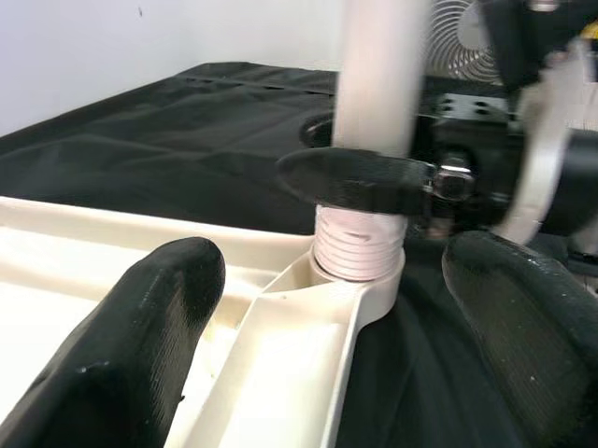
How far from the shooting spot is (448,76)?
676 mm

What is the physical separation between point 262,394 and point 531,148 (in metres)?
0.164

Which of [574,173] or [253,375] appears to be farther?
[253,375]

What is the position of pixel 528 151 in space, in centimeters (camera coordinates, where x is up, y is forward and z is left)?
(2.6, 14.1, -8.5)

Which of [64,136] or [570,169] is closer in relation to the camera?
[570,169]

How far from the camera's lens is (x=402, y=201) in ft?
0.486

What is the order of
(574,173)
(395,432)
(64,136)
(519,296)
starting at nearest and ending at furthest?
1. (519,296)
2. (574,173)
3. (395,432)
4. (64,136)

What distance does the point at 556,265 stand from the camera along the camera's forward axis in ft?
0.239

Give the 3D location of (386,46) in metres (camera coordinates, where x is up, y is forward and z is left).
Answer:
(0.069, 0.150, -0.034)

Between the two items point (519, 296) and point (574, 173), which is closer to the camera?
point (519, 296)

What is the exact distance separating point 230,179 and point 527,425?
36.3 cm

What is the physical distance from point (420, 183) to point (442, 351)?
12.5 centimetres

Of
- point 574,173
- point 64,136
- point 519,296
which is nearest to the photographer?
point 519,296

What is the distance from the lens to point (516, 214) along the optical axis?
0.143m

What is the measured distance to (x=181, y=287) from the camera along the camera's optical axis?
0.247ft

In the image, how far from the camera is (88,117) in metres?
0.530

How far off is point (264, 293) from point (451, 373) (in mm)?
113

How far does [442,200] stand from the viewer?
0.483ft

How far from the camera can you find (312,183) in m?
0.160

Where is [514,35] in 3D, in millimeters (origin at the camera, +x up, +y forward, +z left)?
(65, 132, -75)

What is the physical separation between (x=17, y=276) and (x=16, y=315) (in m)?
0.042

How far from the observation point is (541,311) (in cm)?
6.5
